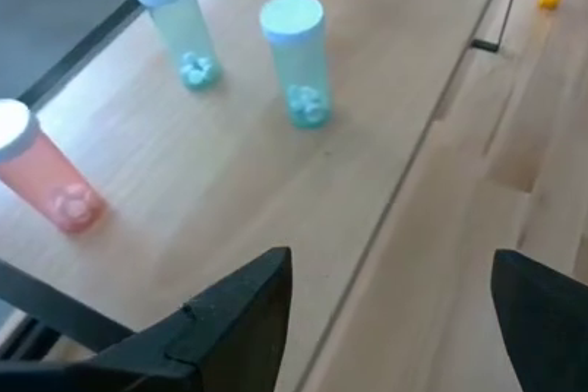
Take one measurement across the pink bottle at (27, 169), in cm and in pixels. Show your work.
Real size ≈ 2.4 cm
Edge pixels: (12, 190), (50, 140)
Size in the image = √((50 - 12)² + (190 - 140)²) = 63 px
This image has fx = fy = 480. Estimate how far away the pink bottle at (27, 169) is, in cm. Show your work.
Distance from the camera = focal length · real size / size in the image = 480 · 2.4 / 63 = 18.3 cm
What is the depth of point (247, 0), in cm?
29.9
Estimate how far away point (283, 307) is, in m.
0.094
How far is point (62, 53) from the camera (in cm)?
173.5
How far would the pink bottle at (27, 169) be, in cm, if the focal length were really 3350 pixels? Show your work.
Distance from the camera = focal length · real size / size in the image = 3350 · 2.4 / 63 = 127.6 cm
